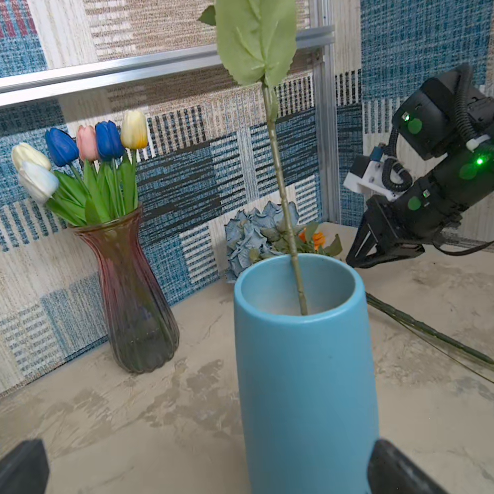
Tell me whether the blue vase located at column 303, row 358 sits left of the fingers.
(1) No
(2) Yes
(1) No
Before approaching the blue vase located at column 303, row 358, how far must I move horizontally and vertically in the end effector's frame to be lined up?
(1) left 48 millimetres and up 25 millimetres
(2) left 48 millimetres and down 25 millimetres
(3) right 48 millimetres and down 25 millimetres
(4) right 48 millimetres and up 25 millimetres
(3) right 48 millimetres and down 25 millimetres
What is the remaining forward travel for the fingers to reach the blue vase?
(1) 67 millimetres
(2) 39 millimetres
(1) 67 millimetres
